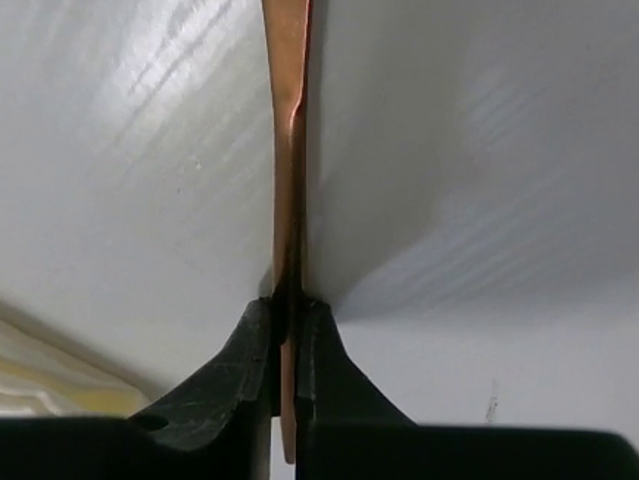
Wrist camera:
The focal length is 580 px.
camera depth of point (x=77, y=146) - 4.9 inches
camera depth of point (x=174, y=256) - 5.6 inches
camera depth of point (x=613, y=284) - 5.2 inches
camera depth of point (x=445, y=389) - 6.5 inches
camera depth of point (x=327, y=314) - 5.2 inches
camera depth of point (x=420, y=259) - 5.3 inches
